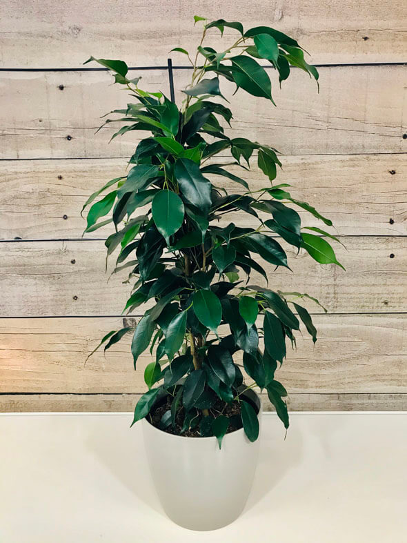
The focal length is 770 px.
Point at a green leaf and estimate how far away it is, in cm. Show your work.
Position in the image: (193, 184)
Edges: (179, 159), (207, 212)
Apparent size = sqrt((207 - 179)^2 + (212 - 159)^2) = 60 px
Physical size ≈ 8.3 cm
Distance = focal length * physical size / apparent size = 770 * 8.3 / 60 = 106.5 cm
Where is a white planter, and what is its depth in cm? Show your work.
Position in the image: (201, 475)
Edges: (152, 473), (254, 475)
Apparent size = sqrt((254 - 152)^2 + (475 - 473)^2) = 102 px
Physical size ≈ 16.7 cm
Distance = focal length * physical size / apparent size = 770 * 16.7 / 102 = 126.1 cm
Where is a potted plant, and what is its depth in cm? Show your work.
Position in the image: (205, 272)
Edges: (205, 20), (205, 527)
Apparent size = 527 - 20 = 507 px
Physical size ≈ 79.0 cm
Distance = focal length * physical size / apparent size = 770 * 79.0 / 507 = 120.0 cm
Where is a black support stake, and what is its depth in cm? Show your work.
Position in the image: (171, 79)
Edges: (169, 58), (172, 101)
Apparent size = sqrt((172 - 169)^2 + (101 - 58)^2) = 43 px
Physical size ≈ 8.1 cm
Distance = focal length * physical size / apparent size = 770 * 8.1 / 43 = 145.0 cm
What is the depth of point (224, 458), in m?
1.238
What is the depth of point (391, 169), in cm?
151.1
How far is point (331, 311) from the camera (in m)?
1.587
